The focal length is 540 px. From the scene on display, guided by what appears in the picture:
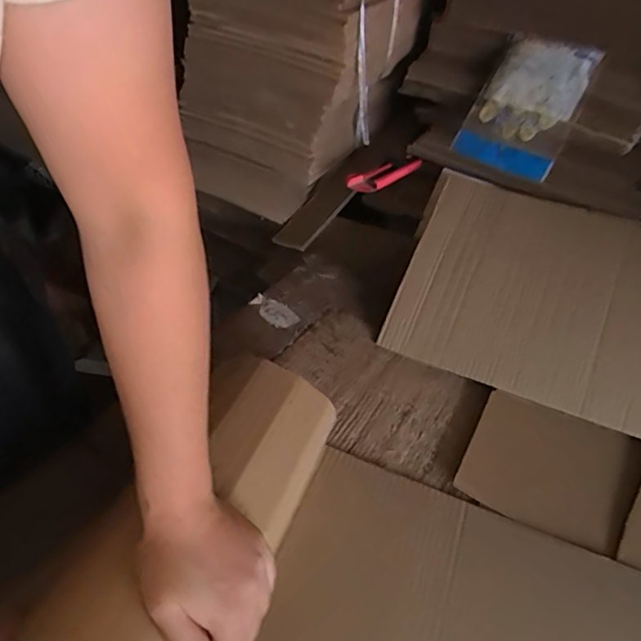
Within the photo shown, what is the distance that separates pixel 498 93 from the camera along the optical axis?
2.370ft

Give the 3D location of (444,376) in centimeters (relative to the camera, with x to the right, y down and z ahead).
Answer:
(15.1, 6.8, 65.5)

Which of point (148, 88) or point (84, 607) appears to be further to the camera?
point (84, 607)

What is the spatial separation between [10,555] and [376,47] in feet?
2.46

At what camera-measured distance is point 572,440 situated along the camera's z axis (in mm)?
587

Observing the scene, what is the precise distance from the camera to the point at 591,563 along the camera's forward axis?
49.3 centimetres

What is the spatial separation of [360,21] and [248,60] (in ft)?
0.65

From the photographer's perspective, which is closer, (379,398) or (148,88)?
(148,88)

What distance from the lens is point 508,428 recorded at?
58.7 centimetres

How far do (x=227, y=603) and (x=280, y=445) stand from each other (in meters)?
0.18

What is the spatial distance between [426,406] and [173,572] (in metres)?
0.36

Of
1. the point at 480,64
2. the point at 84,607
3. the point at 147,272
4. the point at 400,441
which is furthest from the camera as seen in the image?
the point at 480,64

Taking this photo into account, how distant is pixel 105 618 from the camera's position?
33.2 centimetres

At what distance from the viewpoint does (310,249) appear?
82.8cm

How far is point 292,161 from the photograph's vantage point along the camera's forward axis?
0.84 m

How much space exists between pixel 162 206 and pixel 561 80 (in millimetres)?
580

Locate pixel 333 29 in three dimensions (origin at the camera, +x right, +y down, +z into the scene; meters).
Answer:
(0.016, -0.373, 0.689)

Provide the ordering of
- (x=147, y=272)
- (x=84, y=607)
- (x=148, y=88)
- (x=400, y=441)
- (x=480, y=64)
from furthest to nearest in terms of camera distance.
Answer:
(x=480, y=64) → (x=400, y=441) → (x=84, y=607) → (x=147, y=272) → (x=148, y=88)

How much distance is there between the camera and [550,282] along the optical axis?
2.258ft

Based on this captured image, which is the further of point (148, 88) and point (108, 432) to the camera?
point (108, 432)

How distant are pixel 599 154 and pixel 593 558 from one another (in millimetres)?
469

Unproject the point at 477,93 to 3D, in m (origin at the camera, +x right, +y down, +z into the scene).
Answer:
(0.217, -0.313, 0.739)

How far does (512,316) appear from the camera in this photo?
69.1 centimetres
